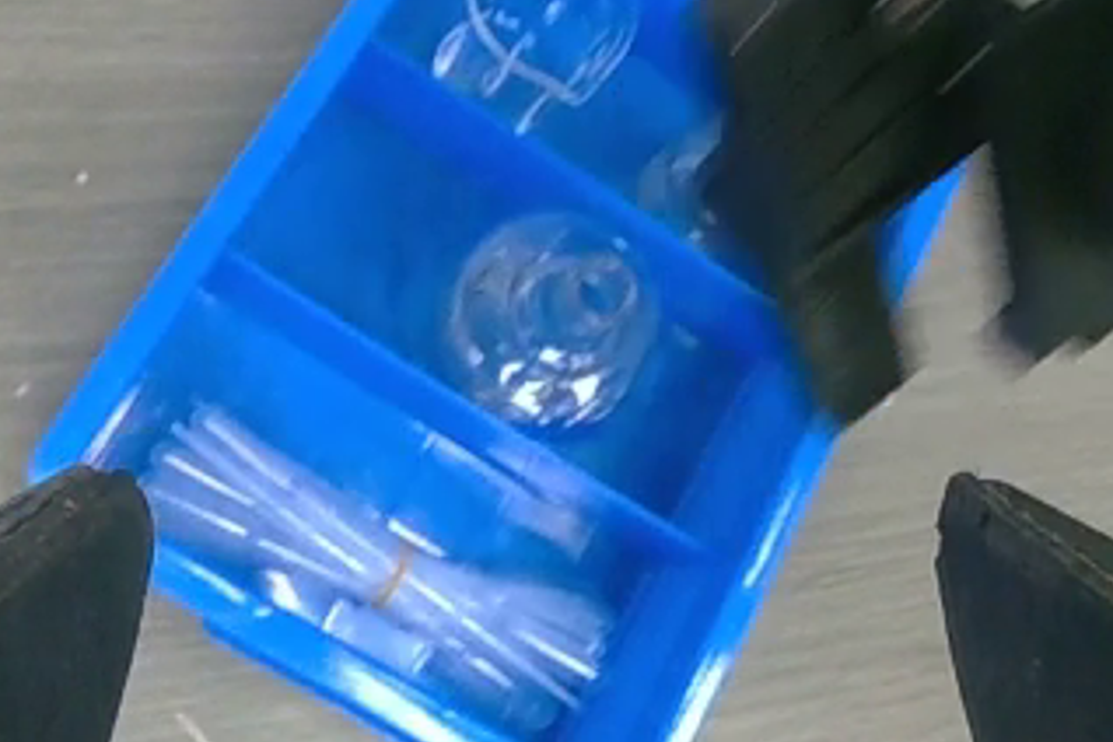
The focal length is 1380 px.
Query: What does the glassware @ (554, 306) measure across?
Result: Around 65 mm, I'd say.
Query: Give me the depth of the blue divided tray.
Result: Maybe 421 mm.
